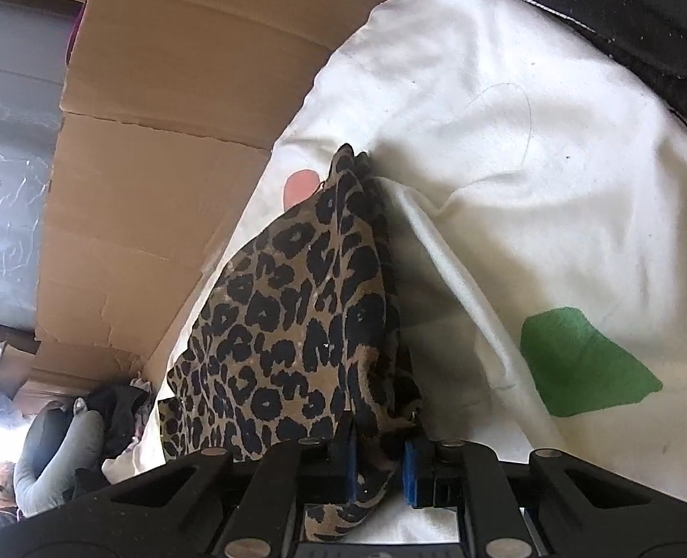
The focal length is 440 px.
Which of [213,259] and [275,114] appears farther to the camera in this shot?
[213,259]

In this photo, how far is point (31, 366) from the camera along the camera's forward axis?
2.166ft

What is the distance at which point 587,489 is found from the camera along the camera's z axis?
67 mm

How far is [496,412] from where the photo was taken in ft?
0.469

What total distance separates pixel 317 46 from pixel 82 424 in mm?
707

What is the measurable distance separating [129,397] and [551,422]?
2.350 feet

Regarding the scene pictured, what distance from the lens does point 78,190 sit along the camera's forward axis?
0.394 meters

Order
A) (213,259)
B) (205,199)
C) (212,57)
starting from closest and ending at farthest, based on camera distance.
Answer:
(212,57) < (205,199) < (213,259)

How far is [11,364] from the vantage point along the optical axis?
639 mm

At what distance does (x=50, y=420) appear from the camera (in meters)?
0.732

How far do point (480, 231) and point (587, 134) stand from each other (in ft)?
0.188

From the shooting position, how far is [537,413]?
0.409 ft

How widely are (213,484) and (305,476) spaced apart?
20 mm

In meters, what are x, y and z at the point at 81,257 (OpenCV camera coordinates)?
(-0.325, -0.033, 0.485)

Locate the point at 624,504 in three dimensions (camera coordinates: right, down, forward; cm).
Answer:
(5.0, 4.0, 6.1)

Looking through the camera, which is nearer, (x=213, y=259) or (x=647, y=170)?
(x=647, y=170)

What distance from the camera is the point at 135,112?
31.8 centimetres
